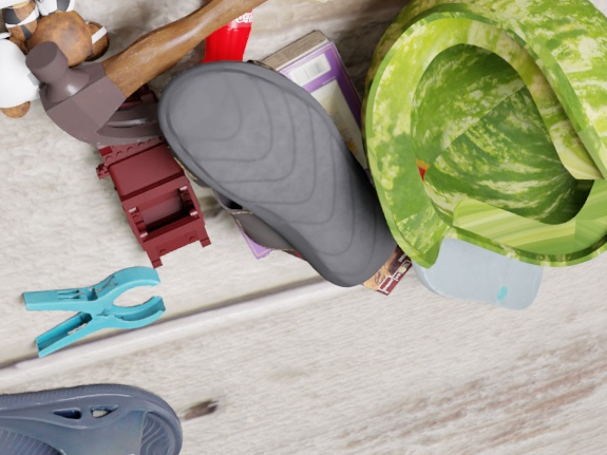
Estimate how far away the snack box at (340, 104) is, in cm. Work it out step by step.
Edges: (276, 50), (270, 254)
True span ≈ 17.2 cm
Span in the image = √((276 - 270)² + (254 - 50)²) = 204 px
Focal length ≈ 970 px
Depth = focal length · true span / span in the image = 970 · 17.2 / 204 = 81.8 cm
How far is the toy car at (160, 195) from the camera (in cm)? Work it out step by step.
Edges: (124, 145), (185, 246)
True span ≈ 9.7 cm
Span in the image = √((185 - 124)² + (246 - 145)²) = 118 px
Depth = focal length · true span / span in the image = 970 · 9.7 / 118 = 79.7 cm
